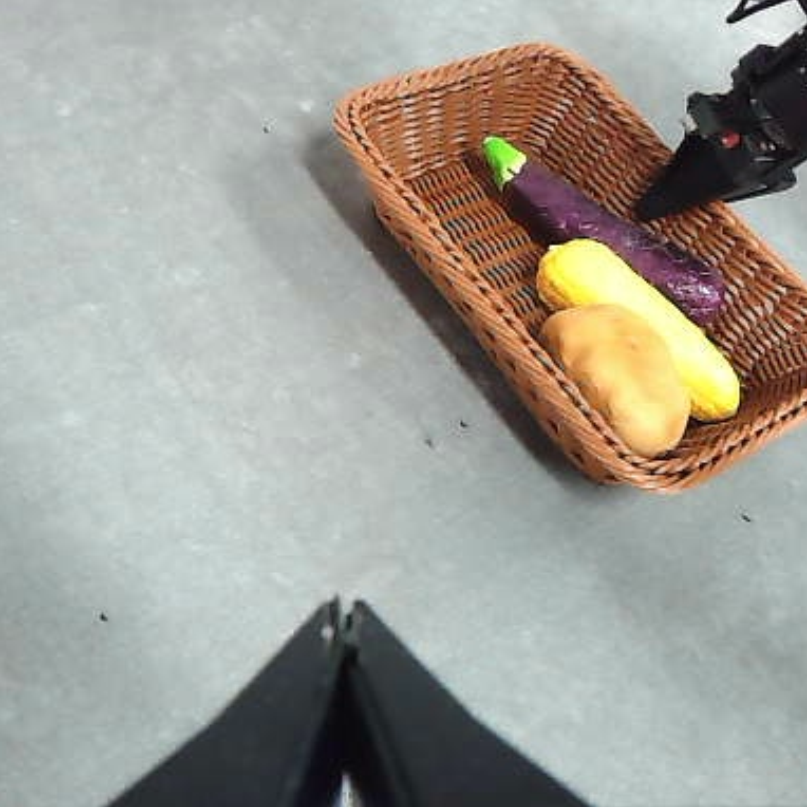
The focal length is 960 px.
Q1. To place the basket seen at 415,129 at the potato seen at 615,358, which direction across the image would it travel, left or right?
A1. Right.

Q2. If the robot picked up the potato seen at 615,358, which way would it have to carry it in the image to reach the basket seen at 415,129, down or up?
A2. Up.

